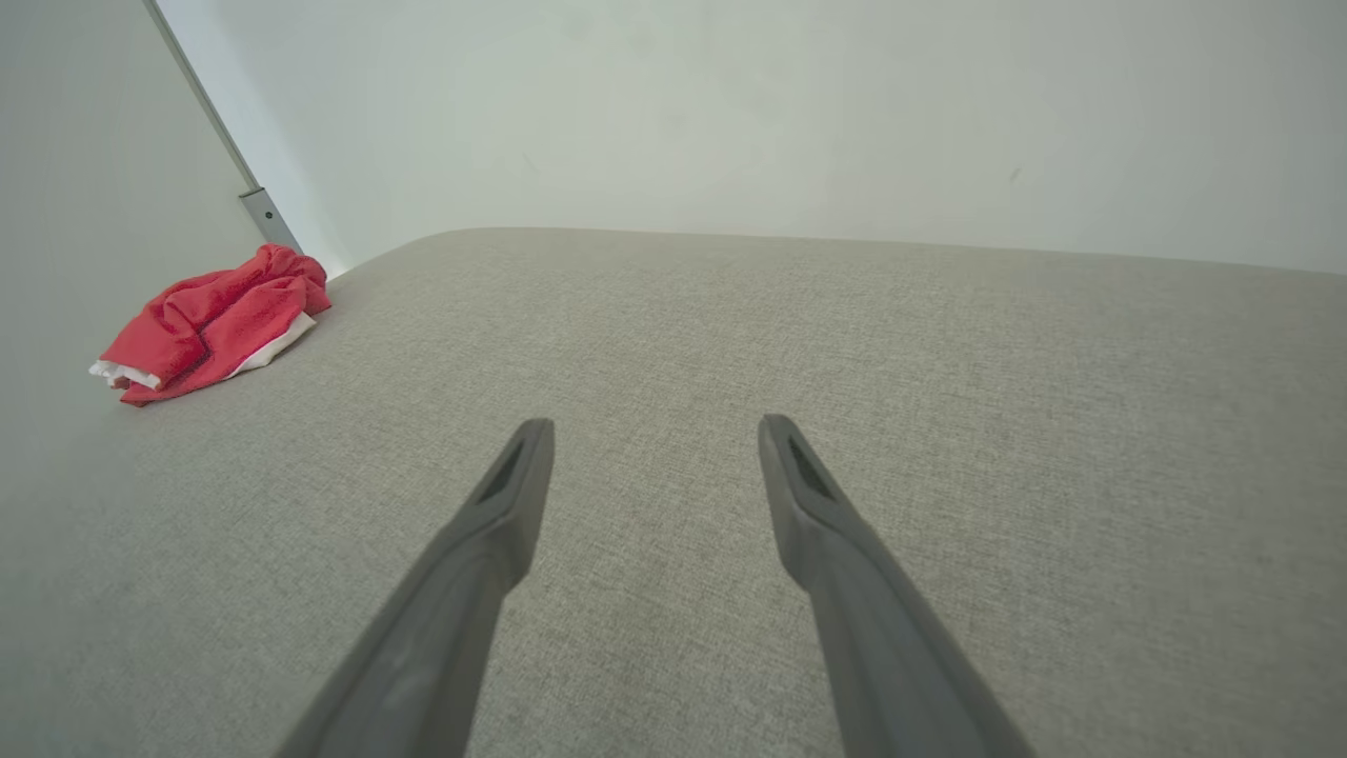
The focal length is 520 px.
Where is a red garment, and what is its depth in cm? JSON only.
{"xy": [222, 312], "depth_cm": 35.9}
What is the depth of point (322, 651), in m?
0.167
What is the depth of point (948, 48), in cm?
40.0
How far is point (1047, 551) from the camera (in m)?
0.142
